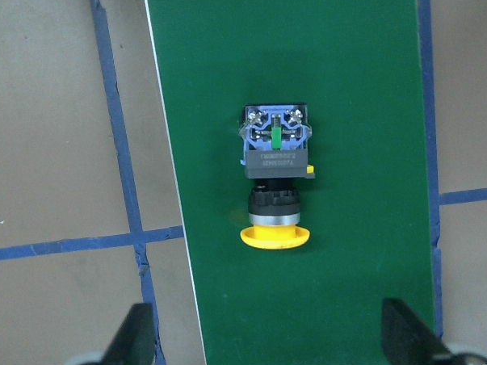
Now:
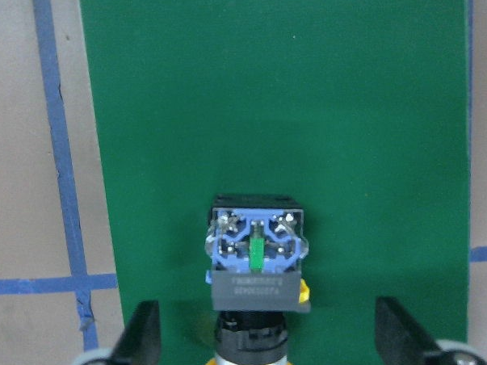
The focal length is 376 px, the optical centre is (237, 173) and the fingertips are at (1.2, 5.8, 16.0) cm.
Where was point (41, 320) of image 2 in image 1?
[107, 269]
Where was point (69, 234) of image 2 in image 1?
[128, 200]
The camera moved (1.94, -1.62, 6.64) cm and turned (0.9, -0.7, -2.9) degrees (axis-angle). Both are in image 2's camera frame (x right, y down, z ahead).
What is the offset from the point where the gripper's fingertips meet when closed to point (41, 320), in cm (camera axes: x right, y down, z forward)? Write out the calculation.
In image 1: (107, 269)
Lens distortion: small
Without the rotation = (107, 269) rotated by (-0.9, 0.7, 2.9) degrees = (107, 268)
Parallax in x = 107 − 41 = 66 px
Pixels from centre = 107 − 237 = -130 px
Depth = (focal length × move right − pixels from centre × move ahead) / parallax = (376 × 1.94 − (-130) × 6.64) / 66 = (729.44 − (-863.2)) / 66 = 1592.64 / 66 = 24.1 cm
Right of the camera = (x − centre x) × depth / focal length = (41 − 237) × 24.1 / 376 = -12.6 cm
Down from the camera = (y − centre y) × depth / focal length = (320 − 173) × 24.1 / 376 = 9.4 cm
Offset = (right, down, depth) − fingertips = (-12.6, 9.4, 24.1) − (1.2, 5.8, 16.0) = (-13.8, 3.6, 8.1) cm
If I closed now, would that point be between the fingertips? no
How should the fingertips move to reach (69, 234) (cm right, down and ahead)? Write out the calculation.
In image 1: (128, 200)
Lens distortion: small
Without the rotation = (128, 200) rotated by (-0.9, 0.7, 2.9) degrees = (131, 200)
Parallax in x = 131 − 69 = 62 px
Pixels from centre = 131 − 237 = -106 px
Depth = (focal length × move right − pixels from centre × move ahead) / parallax = (376 × 1.94 − (-106) × 6.64) / 62 = (729.44 − (-703.84)) / 62 = 1433.28 / 62 = 23.1 cm
Right of the camera = (x − centre x) × depth / focal length = (69 − 237) × 23.1 / 376 = -10.3 cm
Down from the camera = (y − centre y) × depth / focal length = (234 − 173) × 23.1 / 376 = 3.7 cm
Offset = (right, down, depth) − fingertips = (-10.3, 3.7, 23.1) − (1.2, 5.8, 16.0) = (-11.5, -2.1, 7.1) cm
If I closed now, would that point be between the fingertips? no
